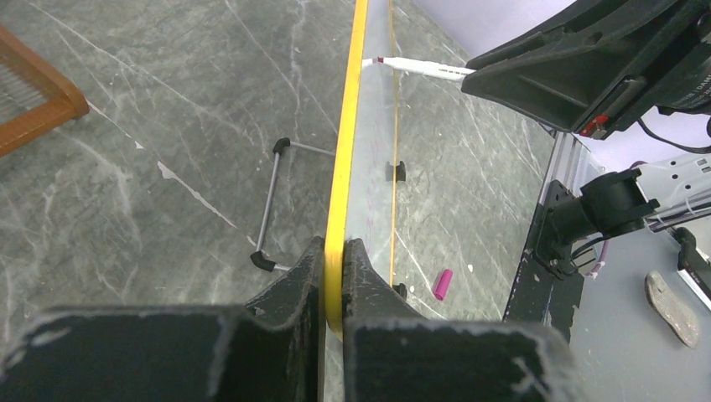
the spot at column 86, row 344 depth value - 3 centimetres
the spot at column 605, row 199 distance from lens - 51 centimetres
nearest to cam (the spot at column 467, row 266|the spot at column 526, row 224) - the spot at column 467, row 266
